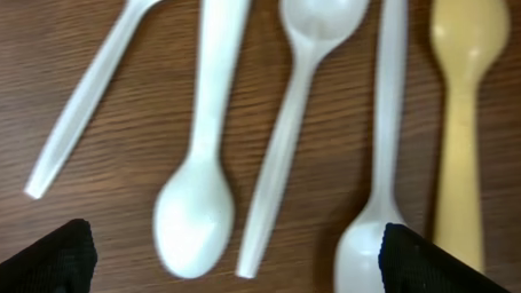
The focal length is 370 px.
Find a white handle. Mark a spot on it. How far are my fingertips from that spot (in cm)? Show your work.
Where the fingertips would meet: at (235, 240), depth ≈ 9.5 cm
White handle: at (75, 117), depth ≈ 17.1 cm
Forward = object depth - fingertip depth = 17.1 - 9.5 = 7.6 cm
Right of the fingertips ≈ -7.4 cm
Down from the fingertips ≈ -2.9 cm
Total distance = √(forward² + right² + down²) = √(7.6² + (-7.4)² + (-2.9)²) = 11.0 cm
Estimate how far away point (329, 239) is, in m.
0.170
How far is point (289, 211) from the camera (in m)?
0.171
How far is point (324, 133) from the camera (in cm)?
17.1
